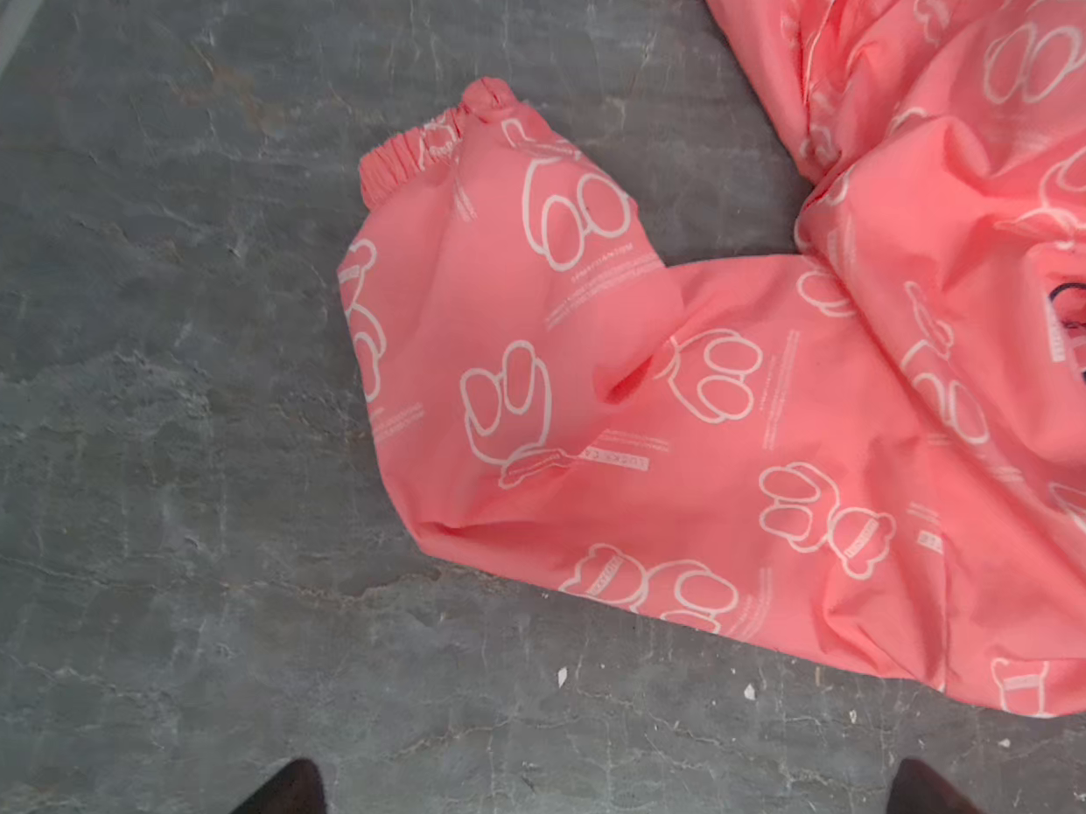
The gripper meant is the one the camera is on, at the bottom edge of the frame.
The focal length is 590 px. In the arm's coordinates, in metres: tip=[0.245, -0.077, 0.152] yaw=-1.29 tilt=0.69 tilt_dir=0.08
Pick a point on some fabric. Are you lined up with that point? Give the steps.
Fabric: pixel (1019, 451)
Where the gripper would land, going straight down: (539, 678)
Offset right in the image ≈ 0.185 m
Offset up in the image ≈ 0.081 m
Image right, in the arm's axes = (cos(yaw), sin(yaw)) = (cos(-1.29), sin(-1.29)) = (0.277, -0.961)
Image up, in the arm's axes = (-sin(yaw), cos(yaw)) = (0.961, 0.277)
Move = offset right × image right + offset up × image up = 0.185 × (0.277, -0.961) + 0.081 × (0.961, 0.277) = (0.129, -0.155) m
Goal = tip + move = (0.245, -0.077) + (0.129, -0.155) = (0.374, -0.232) m
Distance to move = √(0.129² + (-0.155)²) = 0.202 m
Lined up (within 0.02 m)? 0.202 ≥ 0.02, so no
